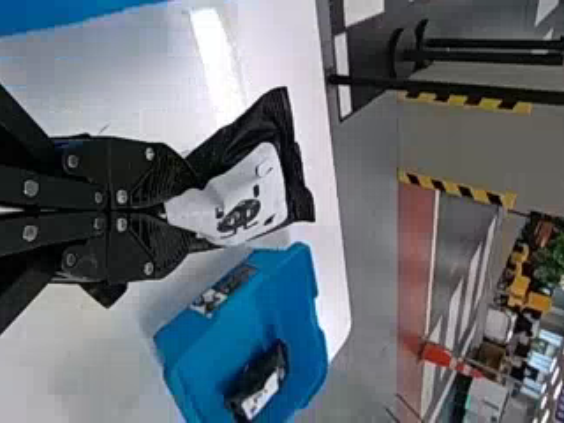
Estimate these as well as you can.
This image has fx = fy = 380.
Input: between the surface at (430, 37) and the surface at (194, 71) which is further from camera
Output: the surface at (430, 37)
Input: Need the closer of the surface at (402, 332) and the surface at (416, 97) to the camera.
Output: the surface at (416, 97)
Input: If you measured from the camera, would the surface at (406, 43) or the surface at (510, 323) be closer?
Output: the surface at (406, 43)
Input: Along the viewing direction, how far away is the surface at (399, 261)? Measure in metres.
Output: roughly 3.31 m
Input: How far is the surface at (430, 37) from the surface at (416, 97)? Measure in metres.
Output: roughly 0.57 m
